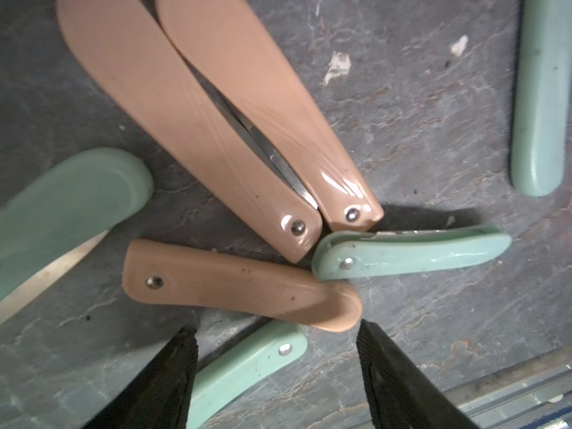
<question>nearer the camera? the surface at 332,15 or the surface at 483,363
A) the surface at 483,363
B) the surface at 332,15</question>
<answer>B</answer>
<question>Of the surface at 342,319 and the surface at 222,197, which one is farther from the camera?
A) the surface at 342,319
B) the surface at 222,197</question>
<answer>A</answer>
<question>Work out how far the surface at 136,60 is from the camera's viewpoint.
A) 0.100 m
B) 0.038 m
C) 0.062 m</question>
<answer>C</answer>
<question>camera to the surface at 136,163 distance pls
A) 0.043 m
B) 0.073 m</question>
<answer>B</answer>
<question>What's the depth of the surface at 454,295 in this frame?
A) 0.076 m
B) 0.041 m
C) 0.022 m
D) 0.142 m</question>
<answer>D</answer>
